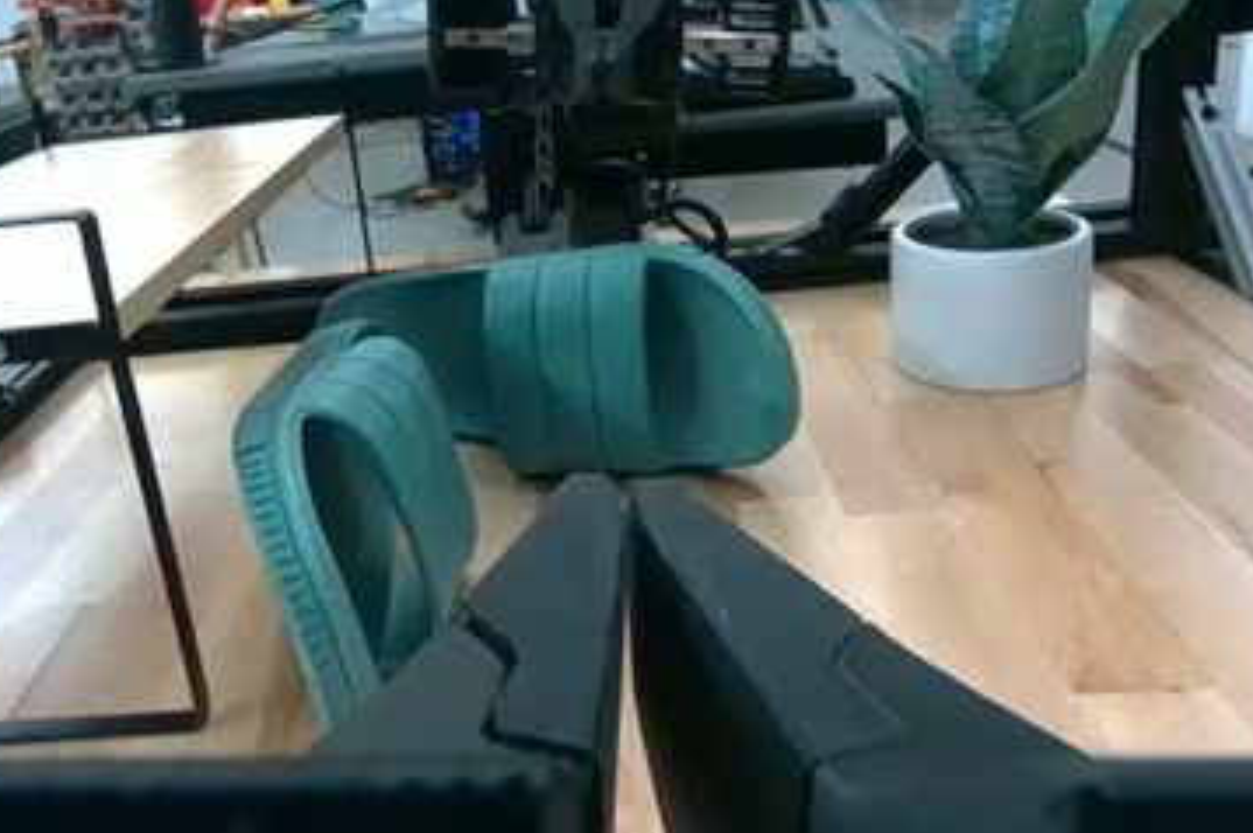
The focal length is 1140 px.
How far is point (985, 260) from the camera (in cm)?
52.3
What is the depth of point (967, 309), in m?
0.532
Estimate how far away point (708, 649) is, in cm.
7.5
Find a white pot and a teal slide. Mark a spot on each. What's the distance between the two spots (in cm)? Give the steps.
White pot: at (985, 302), depth ~ 52.7 cm
Teal slide: at (603, 351), depth ~ 44.7 cm
Gap in the image plane ~ 18.5 cm
Depth gap = 52.7 - 44.7 = 8.0 cm
Straight-line distance = sqrt(gap in the image plane**2 + depth gap**2) = sqrt(18.5**2 + 8.0**2) = 20.2 cm
